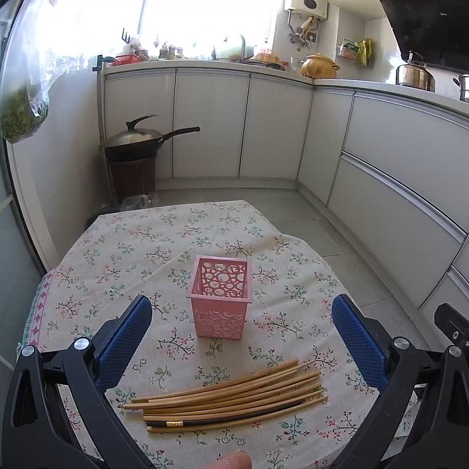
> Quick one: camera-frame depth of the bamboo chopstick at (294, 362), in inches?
About 11.0 in.
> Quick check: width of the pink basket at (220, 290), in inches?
Something like 3.0 in.
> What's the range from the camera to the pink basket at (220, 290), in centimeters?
Looks like 32.9 cm.
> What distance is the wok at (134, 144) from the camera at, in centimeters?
79.7 cm from the camera.
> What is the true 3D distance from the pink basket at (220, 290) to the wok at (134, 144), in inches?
Best guess: 30.9 in.
